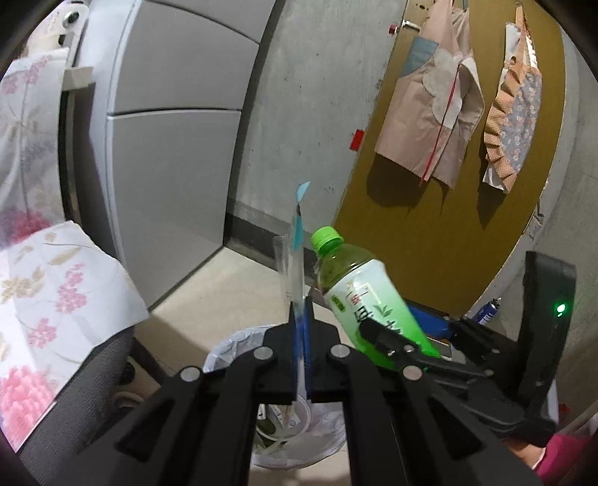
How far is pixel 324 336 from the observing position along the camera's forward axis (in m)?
0.092

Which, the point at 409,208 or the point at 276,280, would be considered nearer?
the point at 409,208

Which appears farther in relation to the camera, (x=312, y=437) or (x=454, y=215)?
(x=454, y=215)

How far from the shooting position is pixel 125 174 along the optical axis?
1.238 feet

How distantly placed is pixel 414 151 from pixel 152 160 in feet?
2.216

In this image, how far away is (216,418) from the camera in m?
0.047

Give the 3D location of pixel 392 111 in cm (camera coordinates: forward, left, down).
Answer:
(50.7, -25.8, -38.5)

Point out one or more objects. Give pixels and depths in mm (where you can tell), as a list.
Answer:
- clear mango-snack wrapper (293, 262)
- white-lined bin (239, 344): 381 mm

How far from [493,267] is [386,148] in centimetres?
63.9

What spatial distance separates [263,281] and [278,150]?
1.681 feet

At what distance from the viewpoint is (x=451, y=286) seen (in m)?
0.772

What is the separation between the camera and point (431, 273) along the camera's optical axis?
2.547 ft

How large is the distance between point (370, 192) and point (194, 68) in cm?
64.7

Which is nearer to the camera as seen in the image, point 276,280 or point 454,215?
point 454,215

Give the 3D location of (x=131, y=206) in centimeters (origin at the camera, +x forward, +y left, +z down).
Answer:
(43.3, 39.2, -10.9)

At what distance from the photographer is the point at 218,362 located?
0.337 metres

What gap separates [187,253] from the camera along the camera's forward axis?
0.749m

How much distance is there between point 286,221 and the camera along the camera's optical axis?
3.075 ft
